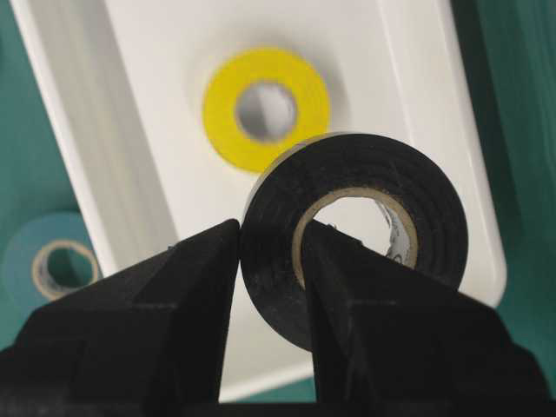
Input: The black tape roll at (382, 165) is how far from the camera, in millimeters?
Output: The camera's distance to the black tape roll at (382, 165) comes out to 150 mm.
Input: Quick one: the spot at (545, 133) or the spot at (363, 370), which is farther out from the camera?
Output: Of the spot at (363, 370) and the spot at (545, 133), the more distant from the viewpoint is the spot at (545, 133).
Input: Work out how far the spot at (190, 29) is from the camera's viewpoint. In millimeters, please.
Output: From the viewpoint of this photo, the spot at (190, 29) is 329 mm away.
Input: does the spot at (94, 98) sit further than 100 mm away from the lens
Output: yes
